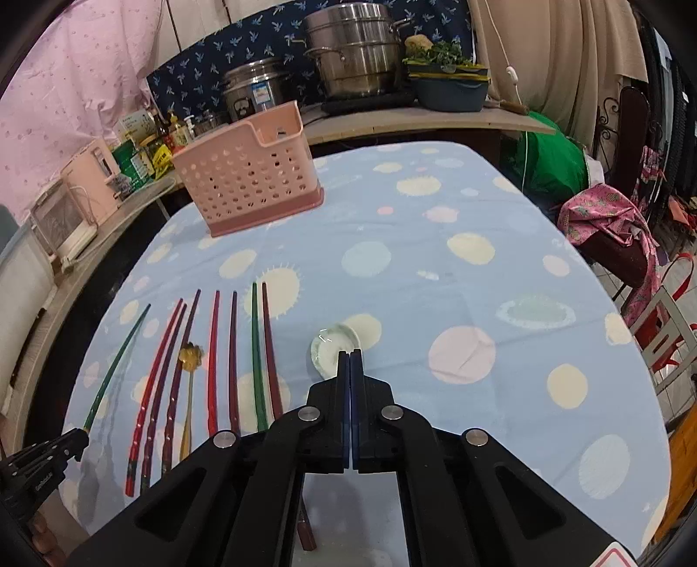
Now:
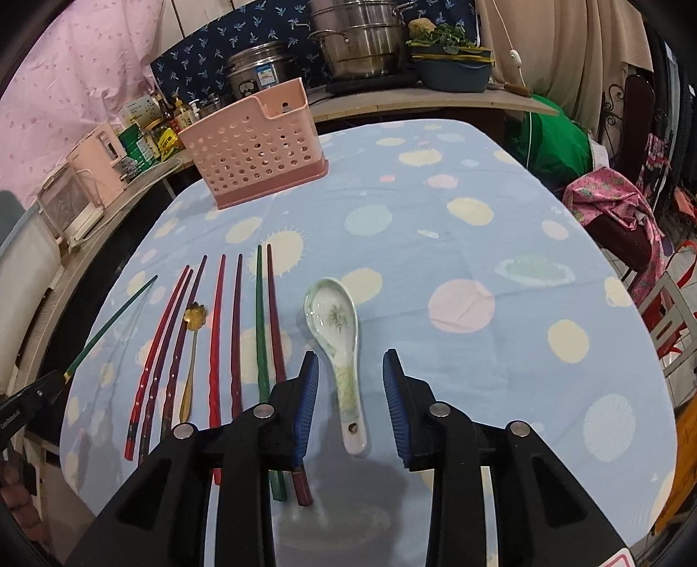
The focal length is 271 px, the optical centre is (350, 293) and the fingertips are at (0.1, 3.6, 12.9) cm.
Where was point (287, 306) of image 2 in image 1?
[285, 352]
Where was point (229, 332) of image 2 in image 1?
[226, 375]
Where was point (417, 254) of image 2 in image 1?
[418, 299]
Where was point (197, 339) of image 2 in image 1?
[194, 381]
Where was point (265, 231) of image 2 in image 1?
[260, 266]
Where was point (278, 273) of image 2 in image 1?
[274, 315]
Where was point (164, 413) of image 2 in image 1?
[163, 455]
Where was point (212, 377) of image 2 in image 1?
[211, 423]
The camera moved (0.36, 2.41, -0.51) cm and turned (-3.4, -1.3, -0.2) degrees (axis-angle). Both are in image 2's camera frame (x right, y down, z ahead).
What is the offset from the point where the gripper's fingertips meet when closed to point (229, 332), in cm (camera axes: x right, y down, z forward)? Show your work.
Match in image 1: (226, 375)
Lens distortion: too large to triangulate
Depth ≈ 21.5 cm
Right of the camera ≈ -10.4 cm
Down from the camera ≈ 3.4 cm
From the fingertips = (right, down, depth) - fingertips = (-10.4, 3.4, 21.5) - (0.1, 3.6, 12.9) = (-10.5, -0.2, 8.6) cm
Between the fingers? no
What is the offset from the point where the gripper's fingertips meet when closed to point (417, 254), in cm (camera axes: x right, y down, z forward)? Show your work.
Match in image 1: (418, 299)
Lens distortion: small
Without the rotation = (418, 299) rotated by (3.4, 1.3, 0.2) degrees = (425, 283)
Shift in y = 283 - 254 = 29 px
Pixels from centre = 283 - 293 = -10 px
Depth = (focal length × move down - pixels from centre × move ahead) / shift = (271 × 2.41 - (-10) × (-0.51)) / 29 = (653.11 - 5.1) / 29 = 648.01 / 29 = 22.3 cm
Right of the camera ≈ 5.7 cm
Down from the camera ≈ -3.2 cm
From the fingertips = (right, down, depth) - fingertips = (5.7, -3.2, 22.3) - (0.1, 3.6, 12.9) = (5.6, -6.8, 9.4) cm
Between the fingers? no
